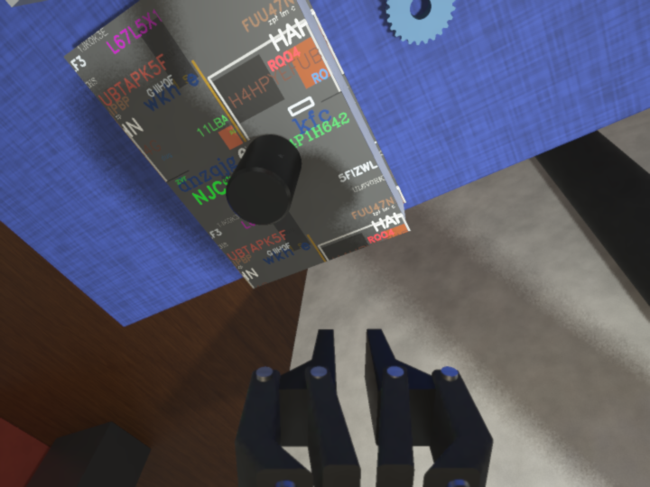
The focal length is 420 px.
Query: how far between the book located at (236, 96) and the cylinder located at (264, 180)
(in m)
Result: 0.054 m
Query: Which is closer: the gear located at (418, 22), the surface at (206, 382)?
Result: the gear located at (418, 22)
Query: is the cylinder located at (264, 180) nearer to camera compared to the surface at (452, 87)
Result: yes
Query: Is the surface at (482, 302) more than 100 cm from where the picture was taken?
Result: no
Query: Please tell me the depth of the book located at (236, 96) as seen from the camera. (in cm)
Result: 21.7 cm
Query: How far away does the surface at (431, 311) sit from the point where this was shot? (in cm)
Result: 57.6 cm
